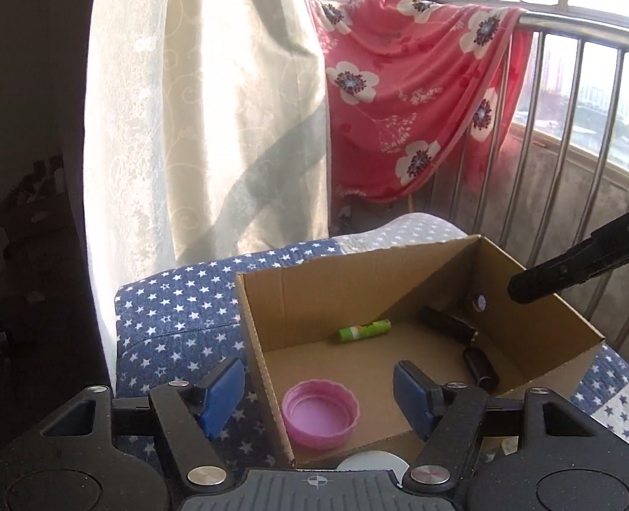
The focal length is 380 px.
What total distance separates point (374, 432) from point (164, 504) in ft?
0.965

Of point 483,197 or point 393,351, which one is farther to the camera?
point 483,197

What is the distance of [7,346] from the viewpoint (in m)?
0.952

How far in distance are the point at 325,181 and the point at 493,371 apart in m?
1.077

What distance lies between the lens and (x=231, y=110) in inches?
42.31

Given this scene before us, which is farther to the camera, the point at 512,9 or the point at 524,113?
the point at 524,113

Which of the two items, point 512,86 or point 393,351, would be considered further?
point 512,86

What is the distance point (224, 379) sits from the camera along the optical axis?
117mm

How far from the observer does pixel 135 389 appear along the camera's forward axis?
35.6cm

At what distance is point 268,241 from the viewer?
52.75 inches

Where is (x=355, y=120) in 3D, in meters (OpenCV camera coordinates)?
(0.162, -0.553, 1.491)

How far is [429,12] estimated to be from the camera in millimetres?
1309

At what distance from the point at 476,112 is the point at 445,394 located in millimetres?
1493

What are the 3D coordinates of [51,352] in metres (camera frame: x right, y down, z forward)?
(-0.871, 0.301, 1.009)

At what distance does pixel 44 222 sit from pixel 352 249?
44.61 inches

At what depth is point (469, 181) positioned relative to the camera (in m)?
1.439

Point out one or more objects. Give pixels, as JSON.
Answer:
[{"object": "cardboard box", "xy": [268, 349]}, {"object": "pink lid", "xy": [320, 411]}]

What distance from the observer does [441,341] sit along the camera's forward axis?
1.393 ft
